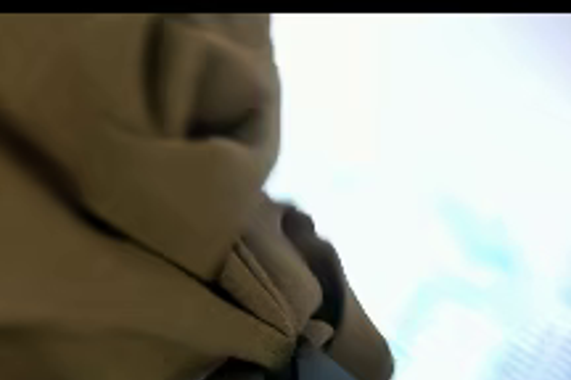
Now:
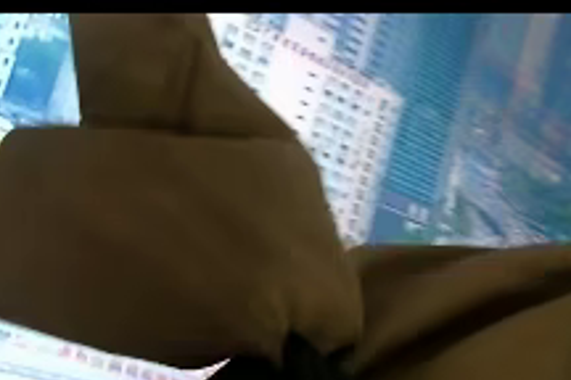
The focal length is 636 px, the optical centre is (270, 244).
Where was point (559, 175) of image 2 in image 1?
out of view
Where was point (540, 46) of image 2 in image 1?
out of view
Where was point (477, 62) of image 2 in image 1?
out of view
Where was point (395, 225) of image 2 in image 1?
out of view
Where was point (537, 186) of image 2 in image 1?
out of view
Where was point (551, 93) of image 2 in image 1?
out of view
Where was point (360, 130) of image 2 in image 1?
out of view
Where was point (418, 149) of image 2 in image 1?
out of view
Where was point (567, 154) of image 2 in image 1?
out of view
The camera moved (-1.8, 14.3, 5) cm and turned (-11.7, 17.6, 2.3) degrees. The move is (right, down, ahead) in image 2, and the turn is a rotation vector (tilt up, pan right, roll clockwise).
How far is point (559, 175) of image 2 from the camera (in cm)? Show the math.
Match in image 1: out of view, so can't triangulate
Depth ≈ 45.6 cm
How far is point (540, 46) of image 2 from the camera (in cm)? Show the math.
Match in image 1: out of view, so can't triangulate
Depth ≈ 43.0 cm
